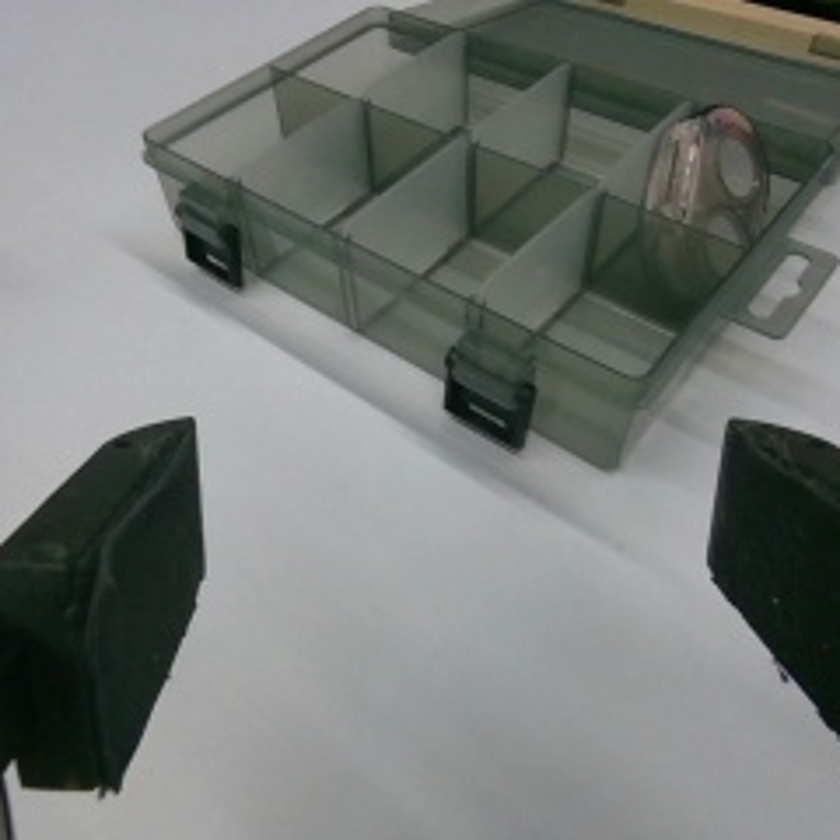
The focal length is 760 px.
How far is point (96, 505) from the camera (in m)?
0.075
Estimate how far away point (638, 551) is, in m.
0.199
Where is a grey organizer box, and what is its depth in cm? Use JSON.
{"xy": [540, 89], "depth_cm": 27.3}
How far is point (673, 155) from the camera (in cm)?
24.1
